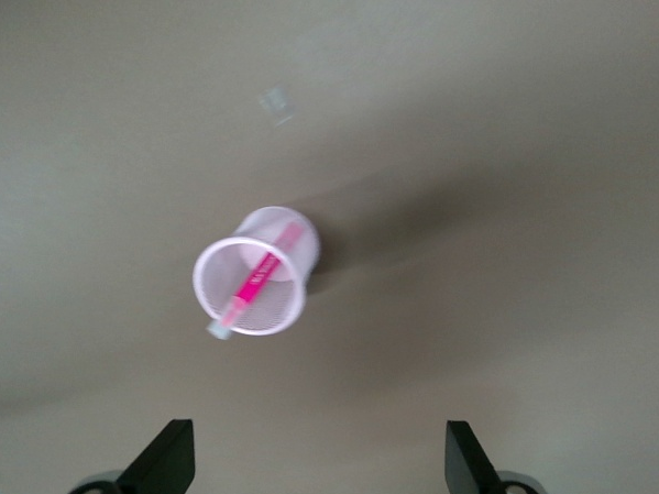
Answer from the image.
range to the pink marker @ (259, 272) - 0.377 metres
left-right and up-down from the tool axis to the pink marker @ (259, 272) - 0.069 metres to the left, 0.040 metres up
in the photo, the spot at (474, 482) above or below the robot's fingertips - below
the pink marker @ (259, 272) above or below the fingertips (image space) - above
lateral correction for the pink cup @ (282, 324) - left
